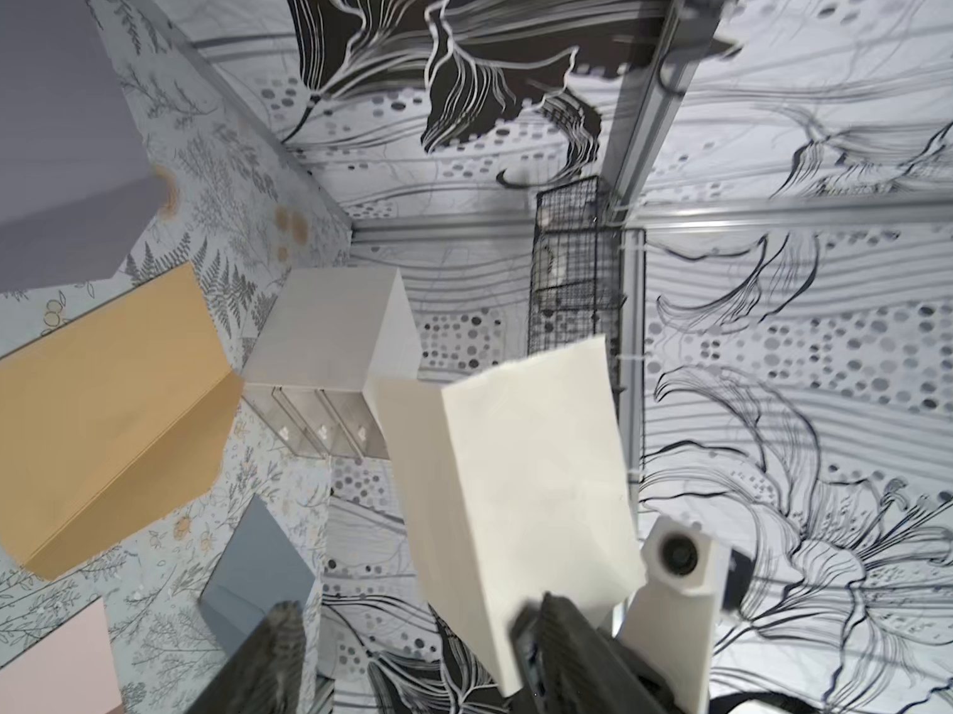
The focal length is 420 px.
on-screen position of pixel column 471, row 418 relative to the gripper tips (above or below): Above.
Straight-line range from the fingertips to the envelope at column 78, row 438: 31.3 cm.
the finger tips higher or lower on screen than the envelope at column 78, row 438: Lower.
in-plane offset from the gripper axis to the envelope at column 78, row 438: Left by 23.7 cm / down by 8.3 cm.
